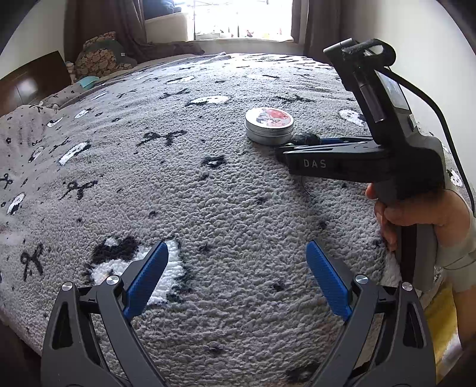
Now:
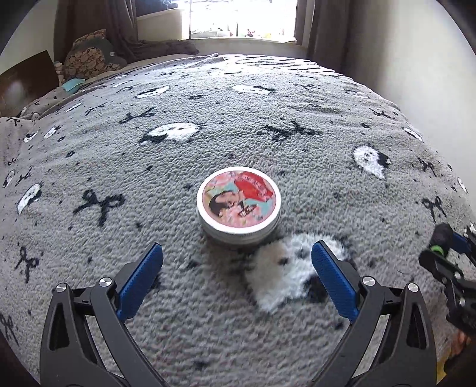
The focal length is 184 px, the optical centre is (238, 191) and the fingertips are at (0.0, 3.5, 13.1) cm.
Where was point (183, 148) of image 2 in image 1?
[222, 107]
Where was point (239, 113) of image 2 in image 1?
[256, 90]
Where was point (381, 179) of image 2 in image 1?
[360, 126]
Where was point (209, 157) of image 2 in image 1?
[242, 110]
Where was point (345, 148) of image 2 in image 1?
[333, 109]
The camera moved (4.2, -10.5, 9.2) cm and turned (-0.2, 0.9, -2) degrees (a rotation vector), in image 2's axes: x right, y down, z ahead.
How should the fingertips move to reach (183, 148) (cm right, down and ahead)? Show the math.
Same point in image 1: (222, 107)
Lens distortion: too large to triangulate
Estimated depth ≈ 22.6 cm
Right of the camera ≈ -7.1 cm
Down from the camera ≈ -5.5 cm
Offset = (right, down, depth) - fingertips = (-7.1, -5.5, 22.6) - (0.0, 3.5, 13.1) = (-7.1, -9.0, 9.5) cm
Would closing now pinch that exact spot? no
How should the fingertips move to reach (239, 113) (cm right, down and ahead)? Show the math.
Same point in image 1: (256, 90)
Lens distortion: too large to triangulate
Estimated depth ≈ 29.1 cm
Right of the camera ≈ 0.1 cm
Down from the camera ≈ -13.2 cm
Offset = (right, down, depth) - fingertips = (0.1, -13.2, 29.1) - (0.0, 3.5, 13.1) = (0.1, -16.7, 16.0) cm
Would closing now pinch that exact spot? no
